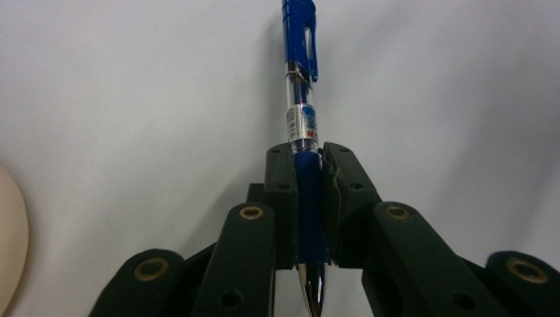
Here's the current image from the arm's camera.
Estimate the distance from the camera to the pen located at [304, 119].
(A) 9.6 cm
(B) 18.0 cm
(C) 63.6 cm
(D) 33.9 cm
A

Compared with the point at [517, 287], is the point at [182, 153] closer to the camera?
(A) No
(B) Yes
A

Estimate depth: the point at [25, 44].
(A) 15.7 cm
(B) 33.4 cm
A

Camera-to-point at [206, 140] range?
(A) 28.0 cm
(B) 14.0 cm
B

